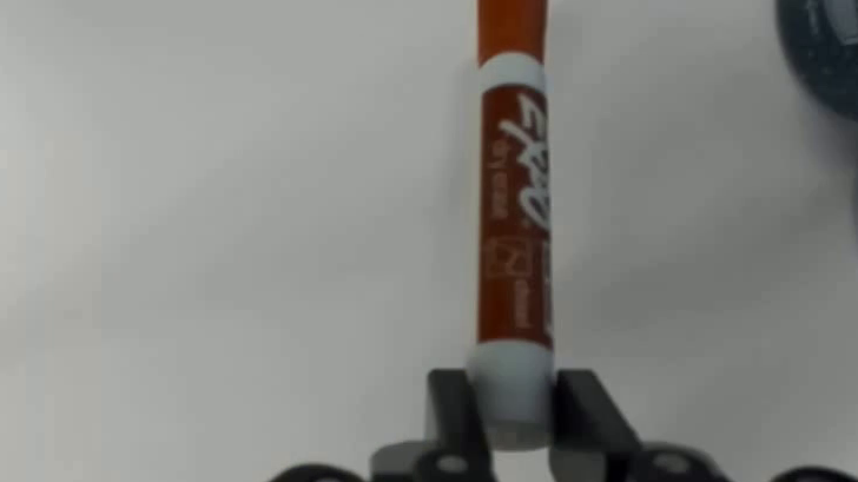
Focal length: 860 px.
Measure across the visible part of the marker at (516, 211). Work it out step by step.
Actual size ≈ 1.5 cm
Edge pixels: (480, 211), (549, 211)
Apparent size = 549 - 480 = 69 px
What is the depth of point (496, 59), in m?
0.198
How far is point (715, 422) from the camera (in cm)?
31.6
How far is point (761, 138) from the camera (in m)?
0.295
